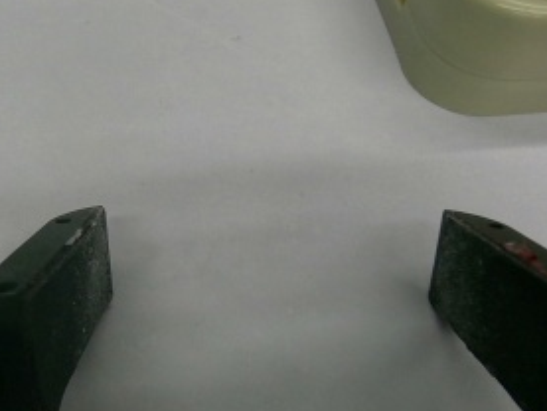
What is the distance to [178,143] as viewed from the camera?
11.9cm

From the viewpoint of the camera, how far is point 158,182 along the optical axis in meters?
0.113

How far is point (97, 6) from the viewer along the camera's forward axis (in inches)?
5.65

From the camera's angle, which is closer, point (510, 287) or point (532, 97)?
point (510, 287)

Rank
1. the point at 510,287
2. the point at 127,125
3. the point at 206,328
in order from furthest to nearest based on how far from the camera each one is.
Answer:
the point at 127,125 > the point at 206,328 > the point at 510,287

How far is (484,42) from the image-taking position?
12.2 cm

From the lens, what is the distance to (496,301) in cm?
7.6

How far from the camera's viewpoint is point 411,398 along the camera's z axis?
3.70 inches

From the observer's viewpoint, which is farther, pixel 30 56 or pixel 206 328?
pixel 30 56

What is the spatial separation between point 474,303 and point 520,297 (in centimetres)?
1.1

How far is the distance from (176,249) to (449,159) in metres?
0.080

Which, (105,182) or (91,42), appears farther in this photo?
(91,42)

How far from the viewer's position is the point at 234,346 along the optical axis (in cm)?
9.5

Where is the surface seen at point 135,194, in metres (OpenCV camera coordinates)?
(-0.037, -0.003, 0.110)

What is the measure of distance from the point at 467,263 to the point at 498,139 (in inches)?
2.50

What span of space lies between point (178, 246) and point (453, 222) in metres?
0.061

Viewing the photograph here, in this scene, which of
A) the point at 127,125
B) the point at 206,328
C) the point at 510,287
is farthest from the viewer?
the point at 127,125

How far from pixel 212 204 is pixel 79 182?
0.036 metres

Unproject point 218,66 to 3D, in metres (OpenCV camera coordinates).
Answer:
(-0.018, -0.044, 0.135)

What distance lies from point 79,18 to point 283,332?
0.123 meters

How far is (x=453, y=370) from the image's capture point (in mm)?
98

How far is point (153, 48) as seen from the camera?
13.6 cm

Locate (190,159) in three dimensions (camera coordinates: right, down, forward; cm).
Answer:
(-2.3, -1.3, 11.7)
